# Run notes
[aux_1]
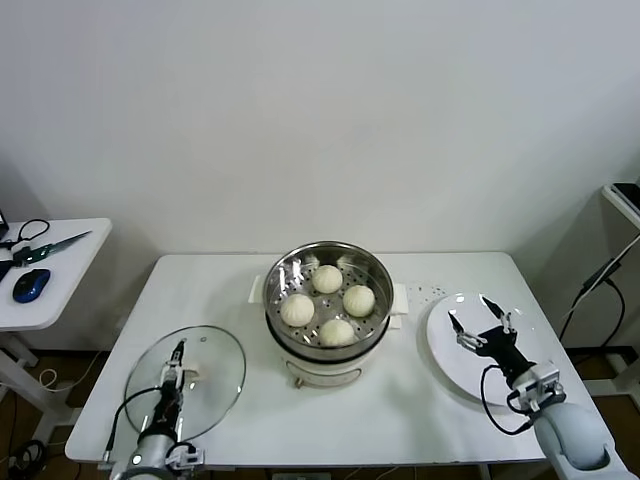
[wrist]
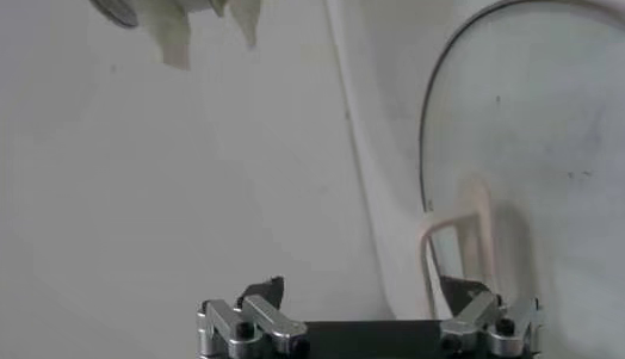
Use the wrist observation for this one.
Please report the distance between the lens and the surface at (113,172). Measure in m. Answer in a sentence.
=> In camera coordinates, the surface at (113,172) has a depth of 0.590 meters.
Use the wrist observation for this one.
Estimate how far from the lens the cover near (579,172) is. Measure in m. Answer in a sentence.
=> From where the picture was taken, the cover near (579,172) is about 0.174 meters away.
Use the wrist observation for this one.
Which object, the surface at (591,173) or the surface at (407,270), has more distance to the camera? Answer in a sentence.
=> For the surface at (591,173) versus the surface at (407,270), the deeper object is the surface at (407,270).
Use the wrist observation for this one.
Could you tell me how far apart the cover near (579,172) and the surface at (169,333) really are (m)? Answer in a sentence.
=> A straight line from the cover near (579,172) to the surface at (169,333) would be 0.618 meters long.
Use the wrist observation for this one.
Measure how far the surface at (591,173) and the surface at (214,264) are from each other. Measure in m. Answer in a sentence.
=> The 3D distance between the surface at (591,173) and the surface at (214,264) comes to 0.549 meters.
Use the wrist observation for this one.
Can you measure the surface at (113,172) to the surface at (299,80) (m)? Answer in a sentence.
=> The distance separating the surface at (113,172) and the surface at (299,80) is roughly 0.304 meters.
